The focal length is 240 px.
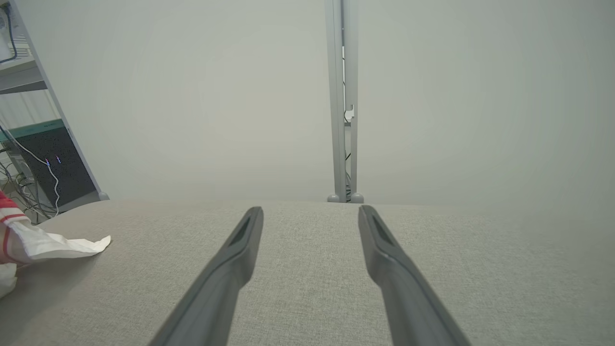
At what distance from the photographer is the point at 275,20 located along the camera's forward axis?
577mm

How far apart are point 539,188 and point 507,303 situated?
1.906 feet

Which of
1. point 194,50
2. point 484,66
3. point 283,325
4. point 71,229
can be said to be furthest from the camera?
point 194,50

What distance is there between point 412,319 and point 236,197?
2.677 ft

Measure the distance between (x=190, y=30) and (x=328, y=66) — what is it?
38.4 cm

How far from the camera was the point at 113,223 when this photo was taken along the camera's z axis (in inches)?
17.19

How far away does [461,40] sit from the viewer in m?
0.518

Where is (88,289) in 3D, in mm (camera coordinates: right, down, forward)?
(-267, 121, 279)

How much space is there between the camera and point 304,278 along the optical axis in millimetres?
266

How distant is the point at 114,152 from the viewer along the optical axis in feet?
2.805

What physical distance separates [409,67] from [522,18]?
0.237 m

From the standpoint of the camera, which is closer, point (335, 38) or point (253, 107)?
point (335, 38)

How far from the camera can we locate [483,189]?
2.108 ft

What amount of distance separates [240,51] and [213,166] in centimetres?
36.1

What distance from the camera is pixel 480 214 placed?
377 mm

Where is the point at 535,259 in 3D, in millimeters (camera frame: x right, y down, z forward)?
(272, 83, 273)

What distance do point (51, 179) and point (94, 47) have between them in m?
1.160

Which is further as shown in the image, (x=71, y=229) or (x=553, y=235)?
(x=71, y=229)

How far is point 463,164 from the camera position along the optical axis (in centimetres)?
62.9

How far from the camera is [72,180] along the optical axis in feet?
4.797

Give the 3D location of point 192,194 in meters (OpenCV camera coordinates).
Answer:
(-0.419, 0.014, 0.862)

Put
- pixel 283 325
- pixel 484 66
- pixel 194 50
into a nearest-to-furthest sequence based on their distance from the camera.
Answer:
pixel 283 325
pixel 484 66
pixel 194 50

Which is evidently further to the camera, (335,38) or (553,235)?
(335,38)
